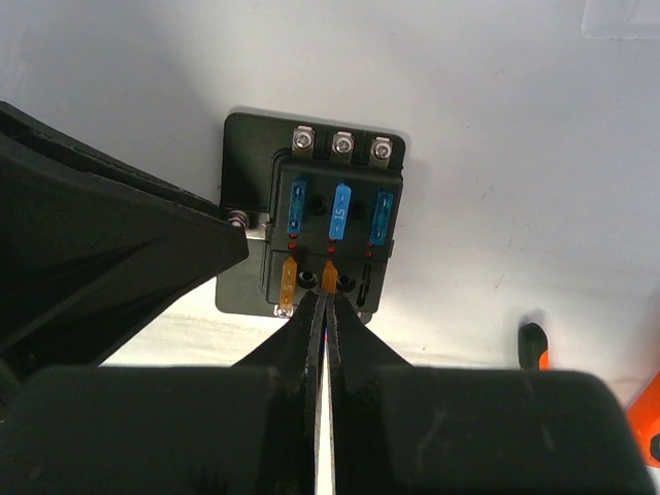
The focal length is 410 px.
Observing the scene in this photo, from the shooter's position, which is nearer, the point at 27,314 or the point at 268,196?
the point at 27,314

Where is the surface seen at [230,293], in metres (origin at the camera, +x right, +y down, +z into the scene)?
(-0.045, 0.019, 0.178)

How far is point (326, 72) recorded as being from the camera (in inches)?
5.94

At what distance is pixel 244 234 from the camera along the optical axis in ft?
0.481

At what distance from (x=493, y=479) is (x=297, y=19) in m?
0.154

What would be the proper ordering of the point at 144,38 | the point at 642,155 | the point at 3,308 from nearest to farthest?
1. the point at 3,308
2. the point at 144,38
3. the point at 642,155

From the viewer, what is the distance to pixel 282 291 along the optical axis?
0.518ft

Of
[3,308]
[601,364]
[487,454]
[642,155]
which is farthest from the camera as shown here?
[601,364]

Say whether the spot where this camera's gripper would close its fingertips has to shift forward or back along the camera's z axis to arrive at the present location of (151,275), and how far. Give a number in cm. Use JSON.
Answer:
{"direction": "back", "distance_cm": 2.8}

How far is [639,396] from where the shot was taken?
21.5 centimetres

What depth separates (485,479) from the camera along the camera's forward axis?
0.093 ft

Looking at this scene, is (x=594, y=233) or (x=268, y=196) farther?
(x=594, y=233)

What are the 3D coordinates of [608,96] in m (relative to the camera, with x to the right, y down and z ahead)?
(0.110, -0.062, 0.160)

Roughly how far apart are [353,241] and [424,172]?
0.043 meters

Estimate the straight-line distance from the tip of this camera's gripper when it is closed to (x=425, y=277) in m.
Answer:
0.060

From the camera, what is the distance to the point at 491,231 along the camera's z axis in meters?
0.178

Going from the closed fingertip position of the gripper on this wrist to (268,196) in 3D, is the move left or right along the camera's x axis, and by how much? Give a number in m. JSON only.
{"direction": "left", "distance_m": 0.020}

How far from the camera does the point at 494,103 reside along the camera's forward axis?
159mm

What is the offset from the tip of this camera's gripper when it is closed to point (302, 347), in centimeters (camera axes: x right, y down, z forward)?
(-0.1, 0.3, -6.0)

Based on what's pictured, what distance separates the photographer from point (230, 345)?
0.630ft

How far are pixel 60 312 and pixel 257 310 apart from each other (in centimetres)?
8.6

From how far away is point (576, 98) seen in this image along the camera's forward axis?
0.160 meters

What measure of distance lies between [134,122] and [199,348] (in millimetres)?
104

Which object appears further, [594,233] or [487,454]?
[594,233]

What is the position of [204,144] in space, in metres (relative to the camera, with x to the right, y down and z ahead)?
(-0.050, -0.041, 0.158)

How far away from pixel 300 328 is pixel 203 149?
0.092 m

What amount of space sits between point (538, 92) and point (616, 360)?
146 mm
